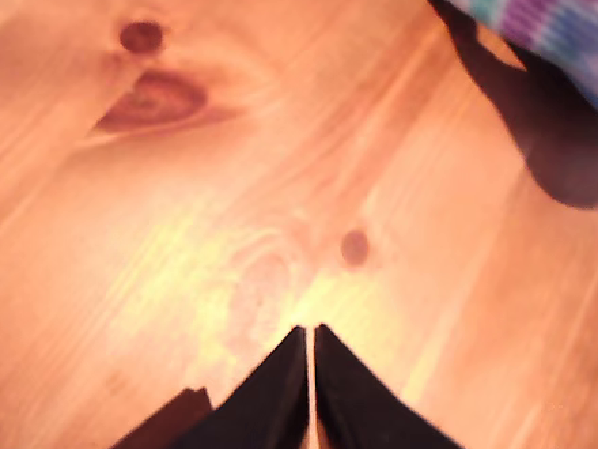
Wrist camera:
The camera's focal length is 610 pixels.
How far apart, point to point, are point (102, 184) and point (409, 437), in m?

0.154 m

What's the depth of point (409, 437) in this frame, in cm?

8.6 cm

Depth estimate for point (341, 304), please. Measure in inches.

8.7 in

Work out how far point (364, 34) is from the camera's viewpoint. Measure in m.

0.255 m

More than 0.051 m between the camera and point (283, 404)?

yes

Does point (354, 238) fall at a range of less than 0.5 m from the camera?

yes

